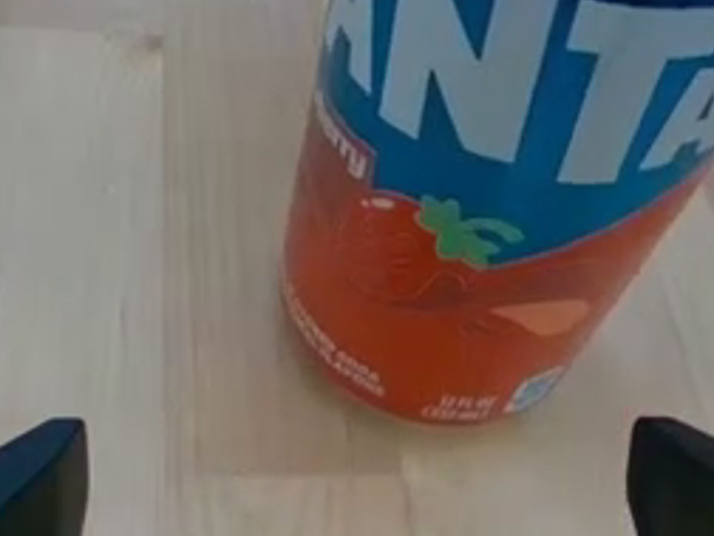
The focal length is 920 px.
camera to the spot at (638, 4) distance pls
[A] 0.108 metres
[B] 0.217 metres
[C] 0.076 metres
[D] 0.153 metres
[A] 0.108 metres
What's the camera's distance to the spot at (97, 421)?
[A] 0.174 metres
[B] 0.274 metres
[A] 0.174 metres
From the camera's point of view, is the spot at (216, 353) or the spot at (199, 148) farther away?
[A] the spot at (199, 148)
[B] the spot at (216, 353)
[A] the spot at (199, 148)
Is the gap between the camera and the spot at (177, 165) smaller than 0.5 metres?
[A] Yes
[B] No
[A] Yes
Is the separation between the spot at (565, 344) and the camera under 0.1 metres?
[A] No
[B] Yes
[A] No
